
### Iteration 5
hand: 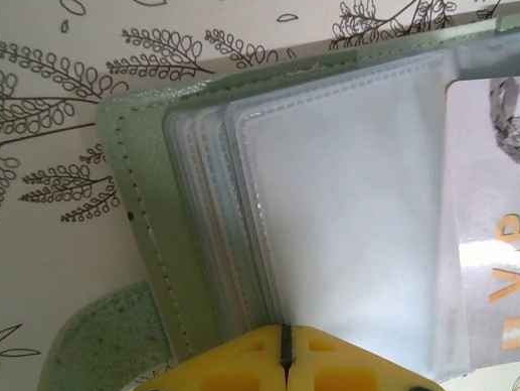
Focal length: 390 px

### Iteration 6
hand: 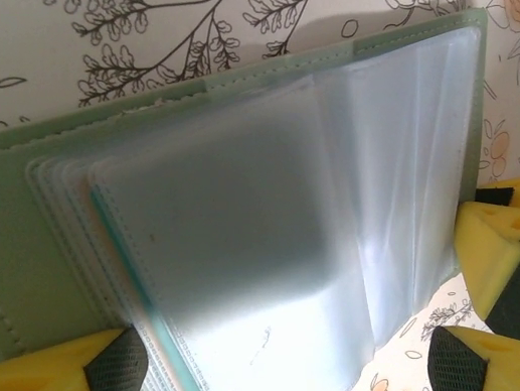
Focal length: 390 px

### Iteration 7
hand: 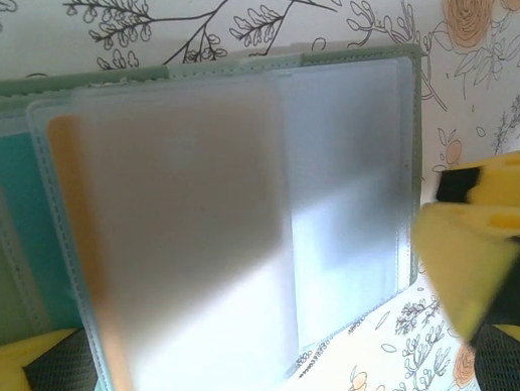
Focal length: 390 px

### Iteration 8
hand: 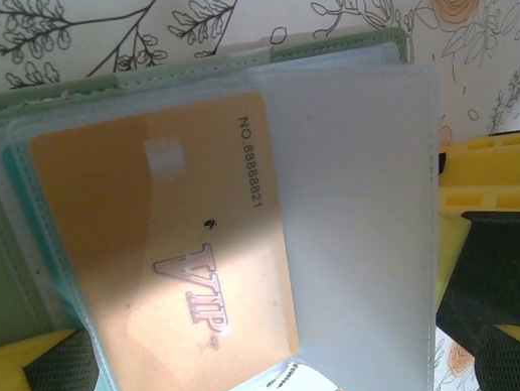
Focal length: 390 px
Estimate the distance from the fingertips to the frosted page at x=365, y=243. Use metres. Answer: 0.031
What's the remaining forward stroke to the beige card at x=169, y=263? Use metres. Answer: 0.009
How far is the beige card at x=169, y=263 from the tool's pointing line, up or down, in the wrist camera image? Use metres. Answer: up 0.017
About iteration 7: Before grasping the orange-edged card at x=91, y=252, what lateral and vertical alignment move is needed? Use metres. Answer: left 0.045, then up 0.022
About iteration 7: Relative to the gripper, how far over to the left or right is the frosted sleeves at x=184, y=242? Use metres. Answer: left 0.026
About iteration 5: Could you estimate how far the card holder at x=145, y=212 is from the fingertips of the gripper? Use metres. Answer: 0.045
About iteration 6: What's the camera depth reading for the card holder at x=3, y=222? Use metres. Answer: 0.076
